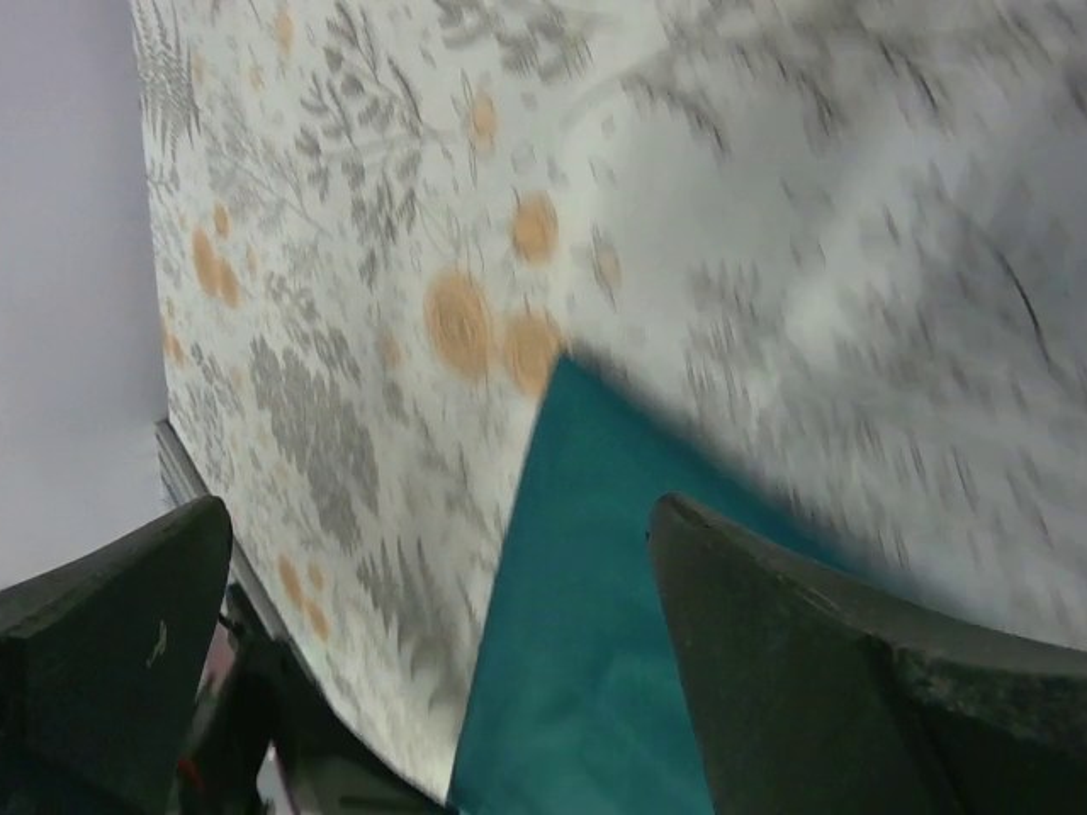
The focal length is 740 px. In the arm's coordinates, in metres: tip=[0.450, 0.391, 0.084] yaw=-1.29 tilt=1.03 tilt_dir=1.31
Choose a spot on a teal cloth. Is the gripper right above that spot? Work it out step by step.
Teal cloth: at (578, 739)
Where the gripper would land: (678, 419)
Error right in the image ≈ -0.022 m
Error up in the image ≈ -0.129 m
Image right, in the arm's axes = (cos(yaw), sin(yaw)) = (cos(-1.29), sin(-1.29)) = (0.277, -0.961)
Image up, in the arm's axes = (-sin(yaw), cos(yaw)) = (0.961, 0.277)
Move = error right × image right + error up × image up = -0.022 × (0.277, -0.961) + (-0.129) × (0.961, 0.277) = (-0.130, -0.015) m
Goal = tip + move = (0.450, 0.391) + (-0.130, -0.015) = (0.320, 0.376) m
Distance to move = √((-0.130)² + (-0.015)²) = 0.131 m
Lined up (within 0.02 m)? 0.131 ≥ 0.02, so no
